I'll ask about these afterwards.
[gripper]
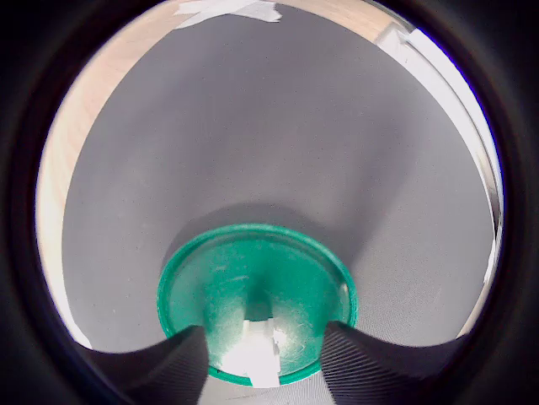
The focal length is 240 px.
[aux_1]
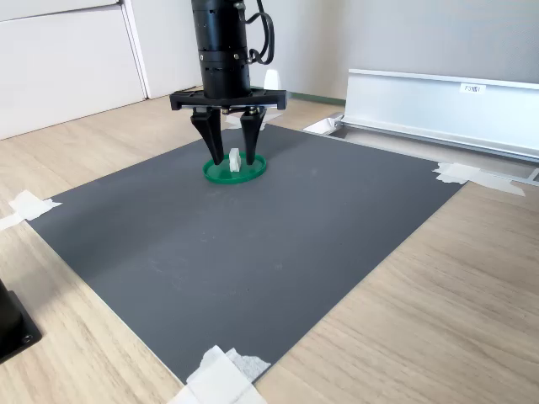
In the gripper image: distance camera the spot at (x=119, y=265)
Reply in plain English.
Roughly 87 millimetres.
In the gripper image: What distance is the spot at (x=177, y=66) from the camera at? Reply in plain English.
That's 85 millimetres.
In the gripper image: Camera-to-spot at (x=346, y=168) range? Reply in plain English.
I'd estimate 88 millimetres.
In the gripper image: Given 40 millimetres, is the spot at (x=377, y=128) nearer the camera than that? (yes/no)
no
